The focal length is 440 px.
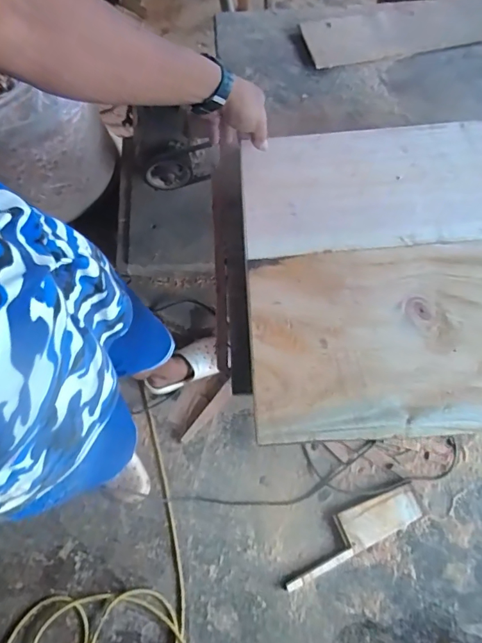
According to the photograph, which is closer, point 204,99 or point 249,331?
point 204,99

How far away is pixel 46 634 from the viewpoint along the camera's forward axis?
1165 mm

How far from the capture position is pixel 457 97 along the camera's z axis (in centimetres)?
73.6

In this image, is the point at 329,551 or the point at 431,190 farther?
the point at 329,551

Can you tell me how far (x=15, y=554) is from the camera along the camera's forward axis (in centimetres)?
120.5

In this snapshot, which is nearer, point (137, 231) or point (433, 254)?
point (433, 254)

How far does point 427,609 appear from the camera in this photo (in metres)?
1.29

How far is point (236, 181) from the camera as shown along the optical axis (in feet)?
2.13

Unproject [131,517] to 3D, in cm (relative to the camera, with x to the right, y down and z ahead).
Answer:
(-31.6, 53.5, 126.2)

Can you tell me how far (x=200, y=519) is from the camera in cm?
128.4

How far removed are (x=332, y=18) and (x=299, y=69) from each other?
0.14 meters

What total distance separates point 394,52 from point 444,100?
0.396 feet

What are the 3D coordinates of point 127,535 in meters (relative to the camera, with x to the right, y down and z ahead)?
(-0.325, 0.578, 1.254)

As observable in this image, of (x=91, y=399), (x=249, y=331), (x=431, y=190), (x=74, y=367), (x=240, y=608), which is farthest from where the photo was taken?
(x=240, y=608)

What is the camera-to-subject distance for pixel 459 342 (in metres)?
0.60

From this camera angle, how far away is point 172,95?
18.02 inches

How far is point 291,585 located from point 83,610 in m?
0.55

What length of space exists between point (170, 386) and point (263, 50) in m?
0.93

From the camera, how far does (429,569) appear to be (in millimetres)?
1317

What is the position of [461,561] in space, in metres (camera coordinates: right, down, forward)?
(0.568, 0.618, 1.330)

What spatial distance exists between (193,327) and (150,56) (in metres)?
1.07

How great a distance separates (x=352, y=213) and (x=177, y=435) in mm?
929

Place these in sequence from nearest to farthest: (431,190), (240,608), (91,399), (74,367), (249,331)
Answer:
(74,367) < (91,399) < (249,331) < (431,190) < (240,608)
